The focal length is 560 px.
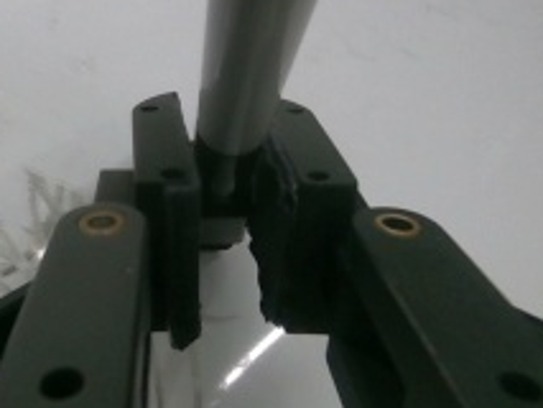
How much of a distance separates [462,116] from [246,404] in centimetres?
11.2

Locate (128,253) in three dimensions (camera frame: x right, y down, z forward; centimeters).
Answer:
(-1.9, 0.7, 7.1)

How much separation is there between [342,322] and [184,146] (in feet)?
0.13

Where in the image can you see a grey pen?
(266, 6)

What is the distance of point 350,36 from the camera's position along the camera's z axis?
6.50 inches

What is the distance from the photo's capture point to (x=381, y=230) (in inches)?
3.27

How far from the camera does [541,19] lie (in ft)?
0.72

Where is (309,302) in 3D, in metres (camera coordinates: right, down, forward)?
(0.006, 0.016, 0.094)

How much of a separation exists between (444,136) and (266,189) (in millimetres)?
90

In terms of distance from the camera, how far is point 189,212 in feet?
0.28

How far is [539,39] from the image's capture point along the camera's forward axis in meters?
0.21

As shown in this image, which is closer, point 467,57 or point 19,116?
point 19,116

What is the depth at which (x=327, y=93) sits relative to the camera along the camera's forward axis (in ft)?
0.50

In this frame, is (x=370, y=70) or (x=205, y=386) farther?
(x=370, y=70)

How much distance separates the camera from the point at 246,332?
0.12 meters

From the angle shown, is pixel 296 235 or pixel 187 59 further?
pixel 187 59

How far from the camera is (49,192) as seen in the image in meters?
0.10

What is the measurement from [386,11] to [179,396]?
0.13 meters
